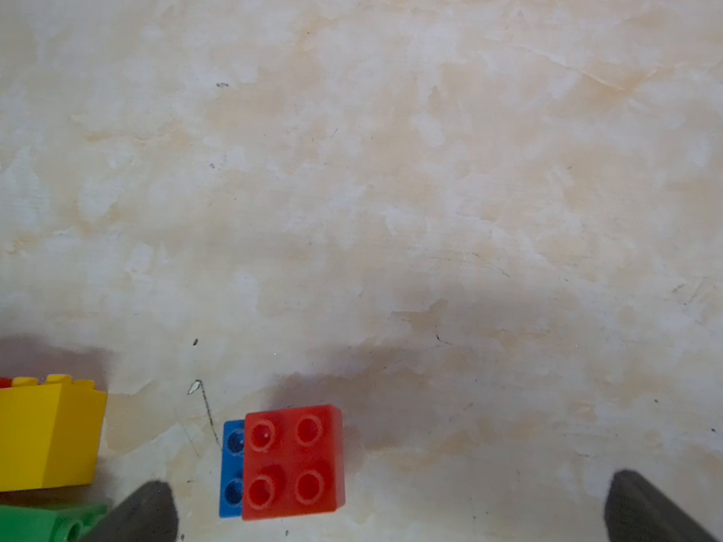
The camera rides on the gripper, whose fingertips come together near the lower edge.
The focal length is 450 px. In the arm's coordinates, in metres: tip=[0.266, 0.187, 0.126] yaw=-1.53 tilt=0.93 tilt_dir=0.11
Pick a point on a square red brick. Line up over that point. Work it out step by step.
Square red brick: pixel (295, 462)
Where the gripper would land: (417, 496)
Offset right in the image ≈ -0.040 m
Offset up in the image ≈ 0.010 m
Image right, in the arm's axes = (cos(yaw), sin(yaw)) = (cos(-1.53), sin(-1.53)) = (0.041, -0.999)
Image up, in the arm's axes = (-sin(yaw), cos(yaw)) = (0.999, 0.041)
Move = offset right × image right + offset up × image up = -0.040 × (0.041, -0.999) + 0.010 × (0.999, 0.041) = (0.008, 0.040) m
New position = tip + move = (0.266, 0.187) + (0.008, 0.040) = (0.274, 0.227) m
Length of the move = √(0.008² + 0.040²) = 0.041 m
Lined up already (within 0.02 m)? 0.041 ≥ 0.02, so no
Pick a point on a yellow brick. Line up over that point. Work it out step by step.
Yellow brick: pixel (38, 442)
Where the gripper would land: (417, 496)
Offset right in the image ≈ -0.156 m
Offset up in the image ≈ 0.017 m
Image right, in the arm's axes = (cos(yaw), sin(yaw)) = (cos(-1.53), sin(-1.53)) = (0.041, -0.999)
Image up, in the arm's axes = (-sin(yaw), cos(yaw)) = (0.999, 0.041)
Move = offset right × image right + offset up × image up = -0.156 × (0.041, -0.999) + 0.017 × (0.999, 0.041) = (0.011, 0.157) m
New position = tip + move = (0.266, 0.187) + (0.011, 0.157) = (0.277, 0.344) m
Length of the move = √(0.011² + 0.157²) = 0.157 m
Lined up already (within 0.02 m)? 0.157 ≥ 0.02, so no
